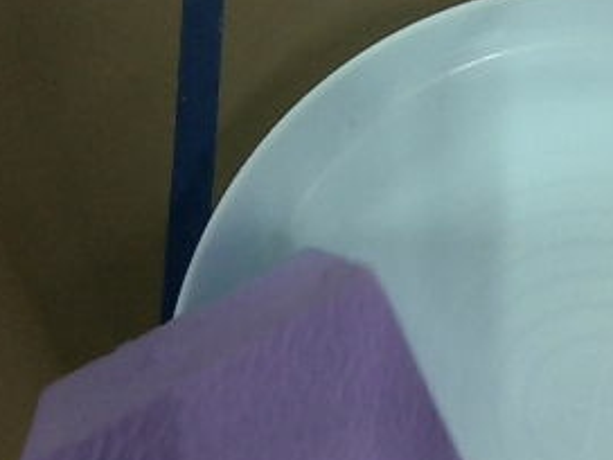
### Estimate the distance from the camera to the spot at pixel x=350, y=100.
23.2 cm

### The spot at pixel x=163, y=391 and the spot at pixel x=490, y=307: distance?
8.7 cm

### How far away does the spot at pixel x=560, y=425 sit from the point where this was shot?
23.6 cm

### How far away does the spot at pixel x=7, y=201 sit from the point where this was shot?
26.1 cm

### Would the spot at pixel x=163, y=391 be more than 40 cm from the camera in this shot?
no

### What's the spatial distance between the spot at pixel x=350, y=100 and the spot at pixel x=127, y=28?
5.9 cm

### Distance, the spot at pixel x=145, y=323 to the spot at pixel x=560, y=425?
9.9 cm

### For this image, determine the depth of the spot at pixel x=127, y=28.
25.2 cm

